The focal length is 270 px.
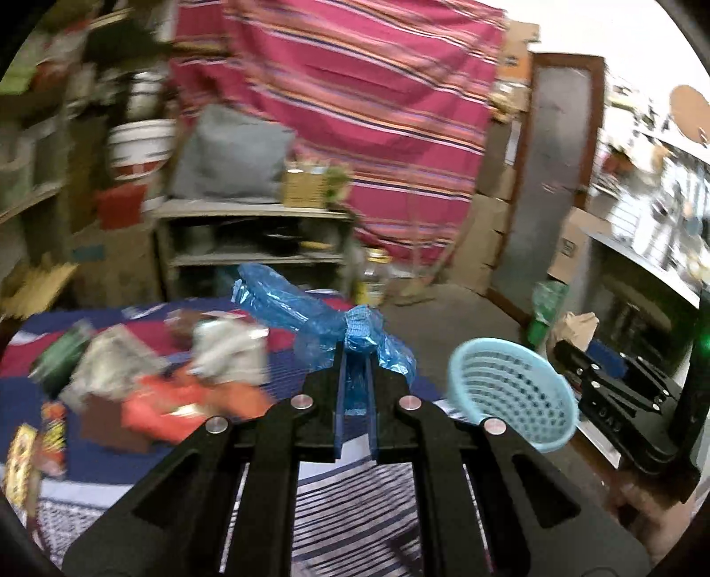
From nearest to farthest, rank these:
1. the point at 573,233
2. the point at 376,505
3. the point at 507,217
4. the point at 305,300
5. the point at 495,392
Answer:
the point at 305,300
the point at 376,505
the point at 495,392
the point at 573,233
the point at 507,217

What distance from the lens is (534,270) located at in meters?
1.474

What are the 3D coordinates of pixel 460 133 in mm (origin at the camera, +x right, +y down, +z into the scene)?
(667, -942, 1452)

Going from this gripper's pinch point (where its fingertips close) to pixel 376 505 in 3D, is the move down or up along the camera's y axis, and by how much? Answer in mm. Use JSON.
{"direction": "down", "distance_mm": 178}

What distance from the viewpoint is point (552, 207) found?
1297 mm

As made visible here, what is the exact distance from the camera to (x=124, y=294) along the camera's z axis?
26.68 inches

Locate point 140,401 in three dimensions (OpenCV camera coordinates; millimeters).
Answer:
(-203, 112, 184)

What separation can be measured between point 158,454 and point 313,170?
981 millimetres

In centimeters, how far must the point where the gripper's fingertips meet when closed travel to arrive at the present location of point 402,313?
141.1

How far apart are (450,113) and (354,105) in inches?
25.03

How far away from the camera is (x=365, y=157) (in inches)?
52.58

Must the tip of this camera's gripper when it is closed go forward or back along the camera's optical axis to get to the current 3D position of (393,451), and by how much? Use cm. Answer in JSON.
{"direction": "back", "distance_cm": 7.0}

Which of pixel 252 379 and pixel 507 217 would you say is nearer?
pixel 252 379

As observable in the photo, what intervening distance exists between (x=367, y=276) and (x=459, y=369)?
41.01 inches

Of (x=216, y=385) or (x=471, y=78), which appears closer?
(x=216, y=385)

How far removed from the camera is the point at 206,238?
937 mm

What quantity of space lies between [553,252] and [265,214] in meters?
1.563

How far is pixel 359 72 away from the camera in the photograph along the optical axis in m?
1.038

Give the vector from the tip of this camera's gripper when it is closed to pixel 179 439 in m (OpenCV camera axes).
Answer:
(-0.163, 0.111, 0.057)

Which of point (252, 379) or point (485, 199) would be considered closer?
point (252, 379)

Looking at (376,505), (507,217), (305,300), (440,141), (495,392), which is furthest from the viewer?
(507,217)

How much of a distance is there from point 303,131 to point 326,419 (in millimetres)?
1323

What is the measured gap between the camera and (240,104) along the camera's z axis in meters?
0.942

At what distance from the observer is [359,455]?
0.250m

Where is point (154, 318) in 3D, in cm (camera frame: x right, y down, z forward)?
(-32.6, 5.7, 35.9)

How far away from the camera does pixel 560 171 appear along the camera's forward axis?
1.202 metres

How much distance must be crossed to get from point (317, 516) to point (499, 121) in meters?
2.142
